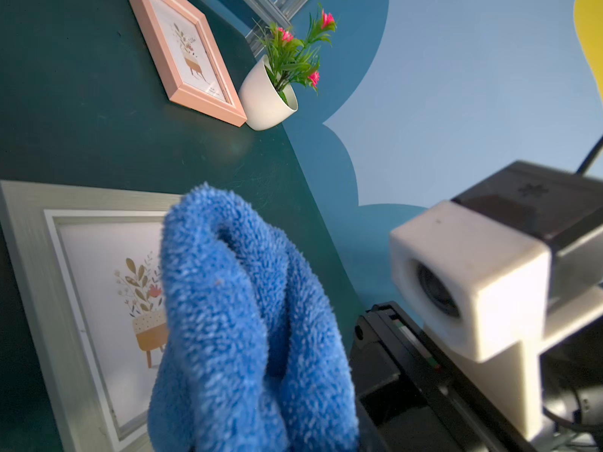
From where the picture was taken, the point at (215,67) is about 38.5 cm away.
The vector from the point at (479,66) to the point at (229,129) has a length of 43.8 cm.
The point at (342,273) is more remote from the camera than the point at (235,148) by 16.4 cm.
The point at (479,66) appears at a camera distance of 45.6 cm.
Between the point at (229,129) and the point at (169,388), the one more in the foreground is the point at (169,388).
The scene depth at the point at (27,203) is 15.8 cm.
Straight-line distance, the point at (215,67) to the point at (169,388): 42.7 cm.
